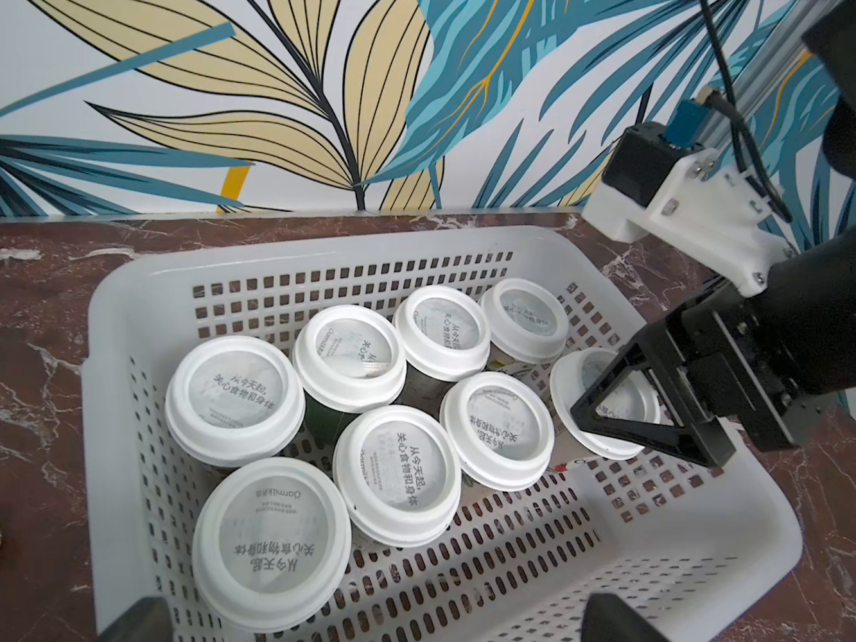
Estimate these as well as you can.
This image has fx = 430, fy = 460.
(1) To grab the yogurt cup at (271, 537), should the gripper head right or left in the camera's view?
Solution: left
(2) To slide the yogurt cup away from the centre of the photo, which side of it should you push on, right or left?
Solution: right
